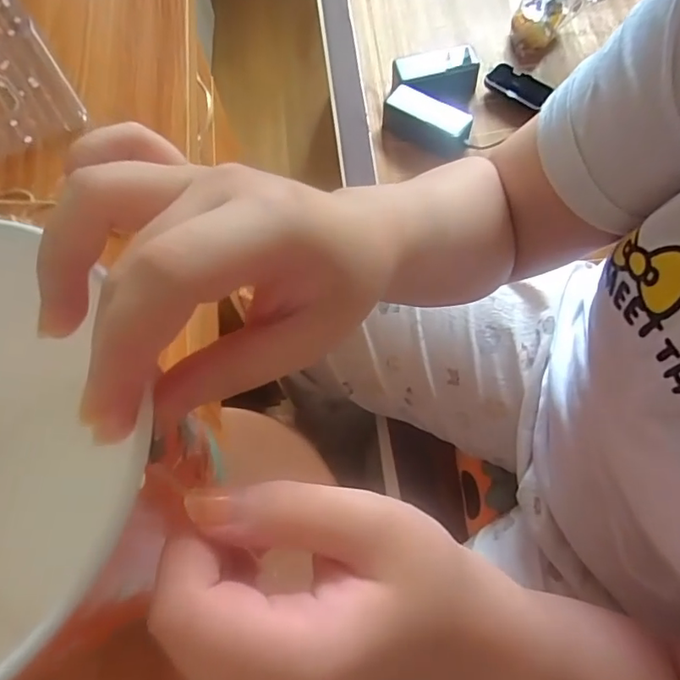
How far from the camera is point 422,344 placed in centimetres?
54.2

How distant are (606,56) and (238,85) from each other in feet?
4.610

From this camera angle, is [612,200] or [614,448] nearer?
[612,200]

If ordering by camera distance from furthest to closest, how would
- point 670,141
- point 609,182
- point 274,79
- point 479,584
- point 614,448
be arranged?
point 274,79 → point 614,448 → point 609,182 → point 670,141 → point 479,584

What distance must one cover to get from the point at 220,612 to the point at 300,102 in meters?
1.616

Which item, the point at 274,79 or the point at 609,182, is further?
the point at 274,79

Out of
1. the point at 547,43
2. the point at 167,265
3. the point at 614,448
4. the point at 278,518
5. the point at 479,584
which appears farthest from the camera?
the point at 547,43

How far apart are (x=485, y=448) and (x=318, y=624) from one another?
0.419m

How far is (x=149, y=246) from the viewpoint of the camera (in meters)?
0.142

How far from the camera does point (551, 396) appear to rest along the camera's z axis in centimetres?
45.7

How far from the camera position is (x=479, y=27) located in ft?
3.090

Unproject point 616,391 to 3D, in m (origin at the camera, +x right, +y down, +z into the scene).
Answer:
(0.179, 0.033, 0.338)

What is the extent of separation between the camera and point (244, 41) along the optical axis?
4.883 feet

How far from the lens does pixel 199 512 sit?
0.540ft

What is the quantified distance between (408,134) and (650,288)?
1.934 feet

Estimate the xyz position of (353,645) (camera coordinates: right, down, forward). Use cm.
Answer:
(0.4, 8.8, 15.6)

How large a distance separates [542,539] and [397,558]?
325 mm

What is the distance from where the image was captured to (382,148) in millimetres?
807

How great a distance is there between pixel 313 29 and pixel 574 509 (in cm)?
148.5

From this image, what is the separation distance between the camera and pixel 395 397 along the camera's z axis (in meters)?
0.567

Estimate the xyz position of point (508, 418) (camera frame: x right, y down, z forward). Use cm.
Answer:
(16.9, 7.8, 53.0)

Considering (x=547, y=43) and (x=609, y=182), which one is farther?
(x=547, y=43)

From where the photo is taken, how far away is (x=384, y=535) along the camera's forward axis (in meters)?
0.174
